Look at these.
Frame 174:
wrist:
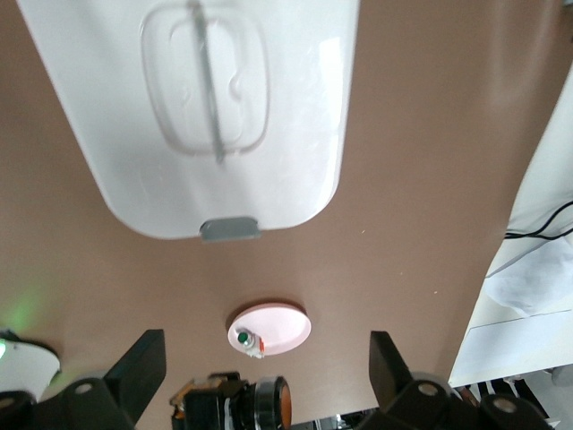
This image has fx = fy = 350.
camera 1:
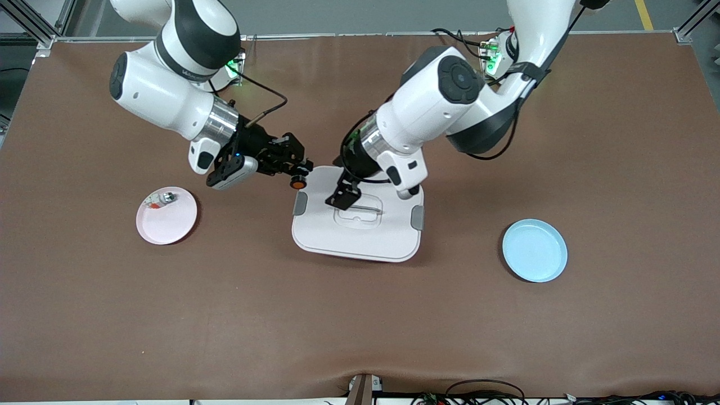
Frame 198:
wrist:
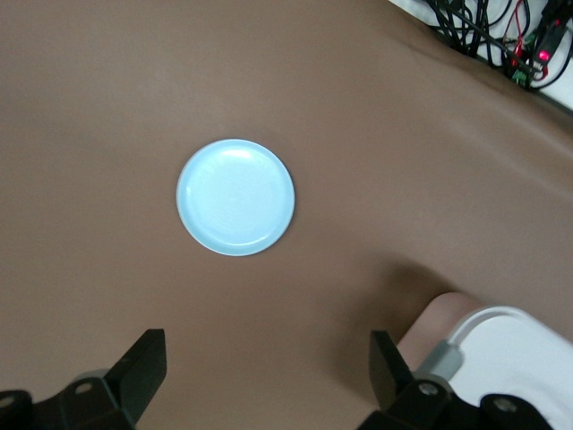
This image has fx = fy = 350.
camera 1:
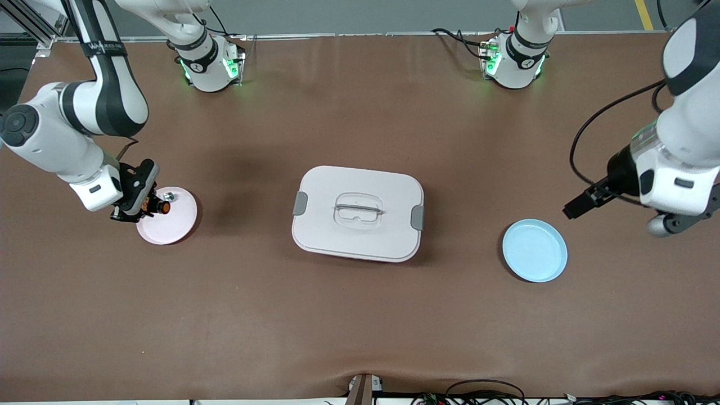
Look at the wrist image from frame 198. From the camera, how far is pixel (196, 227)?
22.3 inches.
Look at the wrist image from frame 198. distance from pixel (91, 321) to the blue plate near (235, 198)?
13.0 inches.
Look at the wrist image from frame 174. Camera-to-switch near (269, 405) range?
10.8 inches.
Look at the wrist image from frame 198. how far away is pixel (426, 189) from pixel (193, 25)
17.9 inches.
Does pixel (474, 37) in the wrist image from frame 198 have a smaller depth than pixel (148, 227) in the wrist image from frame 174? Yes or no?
No.
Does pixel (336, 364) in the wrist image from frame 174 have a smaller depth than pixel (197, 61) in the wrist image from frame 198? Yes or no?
No.
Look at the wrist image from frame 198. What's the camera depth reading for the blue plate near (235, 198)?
22.2 inches.
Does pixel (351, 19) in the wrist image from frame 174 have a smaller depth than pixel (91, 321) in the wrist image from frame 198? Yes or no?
Yes.
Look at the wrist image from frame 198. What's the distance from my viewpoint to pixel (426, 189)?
22.6 inches.
